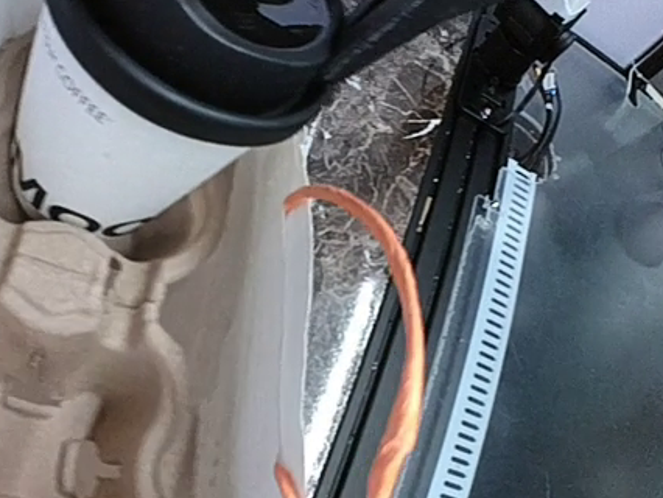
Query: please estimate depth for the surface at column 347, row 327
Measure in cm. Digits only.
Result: 42.8
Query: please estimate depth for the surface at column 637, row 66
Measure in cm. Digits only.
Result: 72.7
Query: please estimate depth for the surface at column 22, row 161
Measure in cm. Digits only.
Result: 15.2
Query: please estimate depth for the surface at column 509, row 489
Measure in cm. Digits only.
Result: 41.6
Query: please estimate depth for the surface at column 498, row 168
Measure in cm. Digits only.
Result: 55.5
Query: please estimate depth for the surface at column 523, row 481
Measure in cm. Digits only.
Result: 42.3
